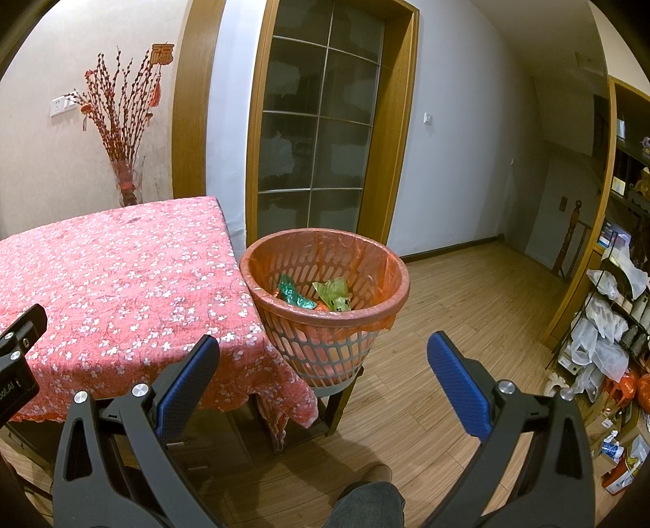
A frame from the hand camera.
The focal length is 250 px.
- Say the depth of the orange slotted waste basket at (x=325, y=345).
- 33.3 cm
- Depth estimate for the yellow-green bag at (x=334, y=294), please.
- 52.5 cm
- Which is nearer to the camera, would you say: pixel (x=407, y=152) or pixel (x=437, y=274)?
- pixel (x=407, y=152)
